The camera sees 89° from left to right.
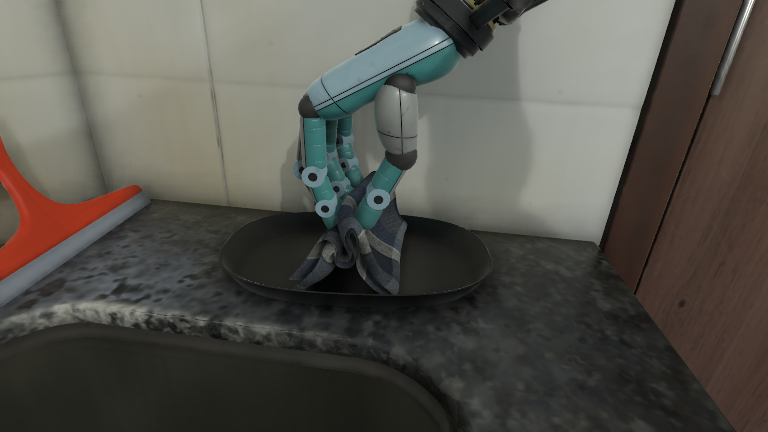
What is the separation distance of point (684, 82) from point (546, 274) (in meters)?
0.218

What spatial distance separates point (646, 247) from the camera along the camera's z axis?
438 mm

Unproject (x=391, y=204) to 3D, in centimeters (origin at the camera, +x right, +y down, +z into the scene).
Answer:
(0.8, -1.2, 39.9)

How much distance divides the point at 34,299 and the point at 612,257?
55.4cm

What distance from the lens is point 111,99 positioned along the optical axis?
1.490 feet

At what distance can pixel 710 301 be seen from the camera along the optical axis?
0.469 m

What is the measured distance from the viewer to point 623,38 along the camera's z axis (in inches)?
14.25

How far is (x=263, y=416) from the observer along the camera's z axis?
323 mm

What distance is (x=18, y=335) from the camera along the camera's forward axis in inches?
11.75

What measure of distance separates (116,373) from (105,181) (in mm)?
280

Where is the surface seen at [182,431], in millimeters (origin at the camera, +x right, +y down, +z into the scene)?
(-175, 187, 342)

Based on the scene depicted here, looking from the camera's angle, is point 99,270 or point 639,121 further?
point 639,121

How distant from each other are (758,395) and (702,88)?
430 mm

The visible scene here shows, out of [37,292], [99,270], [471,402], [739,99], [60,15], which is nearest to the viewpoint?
[471,402]

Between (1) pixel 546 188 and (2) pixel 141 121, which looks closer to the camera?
(1) pixel 546 188

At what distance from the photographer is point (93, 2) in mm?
412

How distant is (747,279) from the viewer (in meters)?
0.452

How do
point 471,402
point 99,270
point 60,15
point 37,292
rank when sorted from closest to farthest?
point 471,402 → point 37,292 → point 99,270 → point 60,15

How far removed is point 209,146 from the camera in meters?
0.462

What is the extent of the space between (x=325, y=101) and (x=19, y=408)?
334 mm

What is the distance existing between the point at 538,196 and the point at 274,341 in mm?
311

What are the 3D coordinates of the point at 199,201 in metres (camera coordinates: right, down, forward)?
(-0.232, -0.018, 0.495)

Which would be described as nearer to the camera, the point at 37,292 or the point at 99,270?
the point at 37,292
